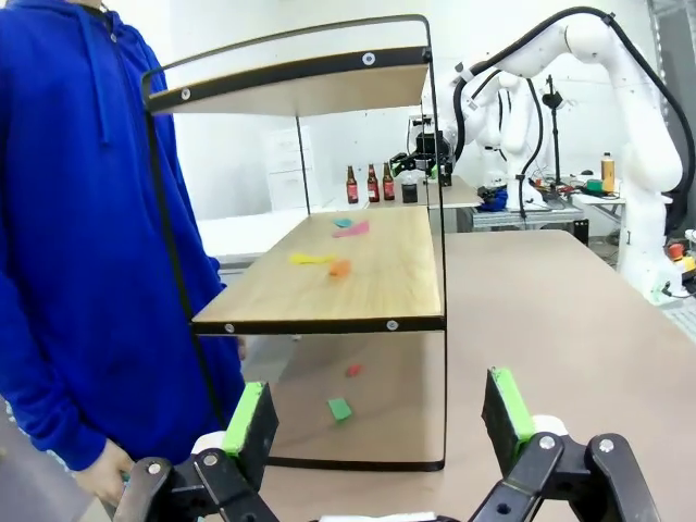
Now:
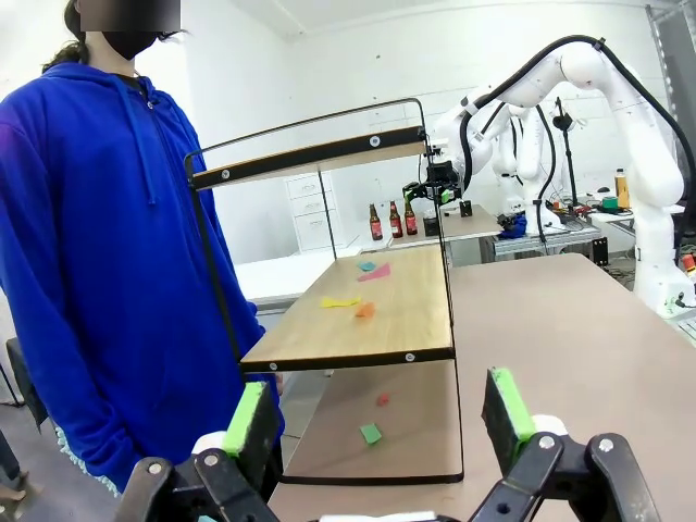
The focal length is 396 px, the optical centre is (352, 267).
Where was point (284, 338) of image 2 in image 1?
[244, 296]
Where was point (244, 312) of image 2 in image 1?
[202, 266]
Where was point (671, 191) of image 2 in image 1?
[668, 176]
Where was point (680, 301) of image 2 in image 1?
[666, 290]
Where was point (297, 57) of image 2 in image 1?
[284, 14]
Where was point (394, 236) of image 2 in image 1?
[370, 200]
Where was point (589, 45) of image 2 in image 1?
[598, 18]
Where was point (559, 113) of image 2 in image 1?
[549, 91]
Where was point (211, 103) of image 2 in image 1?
[192, 55]
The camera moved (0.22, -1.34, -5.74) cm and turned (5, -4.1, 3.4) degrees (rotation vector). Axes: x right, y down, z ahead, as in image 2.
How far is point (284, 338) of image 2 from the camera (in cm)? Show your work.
Same point in image 1: (244, 296)
Lens distortion: small
Without the rotation = (244, 296) rotated by (-5, 4.1, -3.4) degrees = (276, 336)
Disparity in x = 276 − 284 = -8 px, too small to triangulate
Estimated depth ≈ 39.6 cm
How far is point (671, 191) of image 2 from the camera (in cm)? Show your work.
Same point in image 1: (668, 176)
Lens distortion: too large to triangulate
Estimated depth ≈ 67.8 cm
